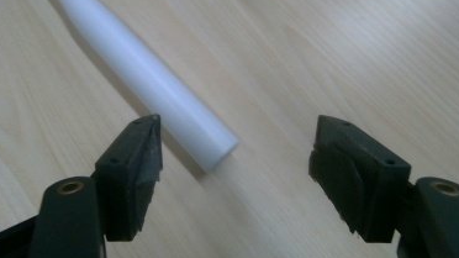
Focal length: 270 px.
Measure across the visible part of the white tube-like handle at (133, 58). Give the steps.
Physical size ≈ 2.4 cm
Endpoints: (117, 74), (145, 47)
Size in the image = √((145 − 117)² + (74 − 47)²) = 39 px
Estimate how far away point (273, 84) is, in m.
0.187
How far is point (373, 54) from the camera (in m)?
0.211
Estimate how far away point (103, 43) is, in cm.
16.4
